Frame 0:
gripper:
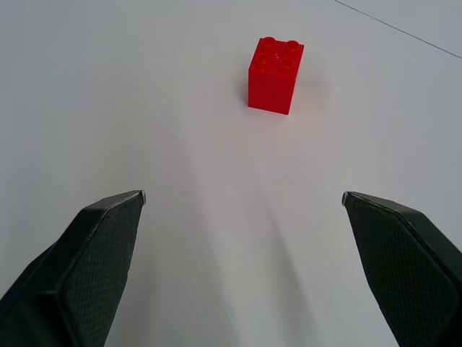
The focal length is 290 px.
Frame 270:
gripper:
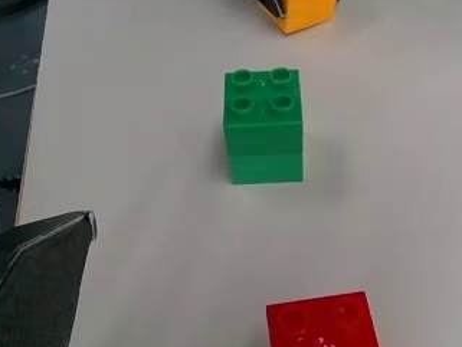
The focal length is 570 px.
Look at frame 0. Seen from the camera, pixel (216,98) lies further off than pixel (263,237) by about 5.6 cm.
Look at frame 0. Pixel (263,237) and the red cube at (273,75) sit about 10.3 cm from each other.
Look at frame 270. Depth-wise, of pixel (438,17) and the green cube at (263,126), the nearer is the green cube at (263,126).
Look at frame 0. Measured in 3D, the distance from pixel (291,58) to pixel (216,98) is 6.3 cm.
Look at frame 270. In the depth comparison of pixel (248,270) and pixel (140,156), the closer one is pixel (248,270).
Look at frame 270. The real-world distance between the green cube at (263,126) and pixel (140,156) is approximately 7.0 cm.
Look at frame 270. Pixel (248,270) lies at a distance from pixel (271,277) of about 0.9 cm.
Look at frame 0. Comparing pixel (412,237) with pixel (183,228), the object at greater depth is pixel (183,228).
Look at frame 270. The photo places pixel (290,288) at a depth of 20.7 cm.
